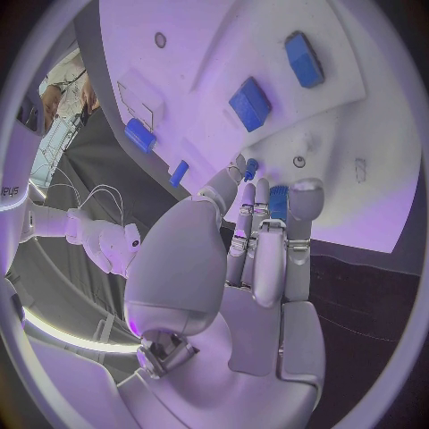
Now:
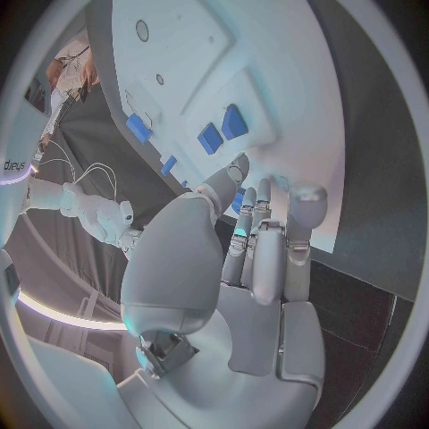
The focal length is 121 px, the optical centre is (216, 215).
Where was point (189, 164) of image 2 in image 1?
[205, 168]
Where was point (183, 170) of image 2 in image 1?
[199, 178]
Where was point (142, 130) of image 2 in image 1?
[144, 137]
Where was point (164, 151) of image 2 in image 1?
[172, 158]
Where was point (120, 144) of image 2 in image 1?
[127, 165]
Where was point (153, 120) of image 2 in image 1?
[154, 111]
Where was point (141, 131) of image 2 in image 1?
[143, 138]
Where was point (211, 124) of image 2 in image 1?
[249, 83]
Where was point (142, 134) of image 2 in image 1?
[144, 142]
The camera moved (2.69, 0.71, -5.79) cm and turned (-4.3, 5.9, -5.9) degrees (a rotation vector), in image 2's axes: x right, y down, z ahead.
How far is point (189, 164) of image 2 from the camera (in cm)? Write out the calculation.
Match in image 1: (205, 168)
Lens distortion: too large to triangulate
Depth ≈ 23.3 cm
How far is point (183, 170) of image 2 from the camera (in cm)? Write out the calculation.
Match in image 1: (199, 178)
Lens distortion: too large to triangulate
Depth ≈ 26.4 cm
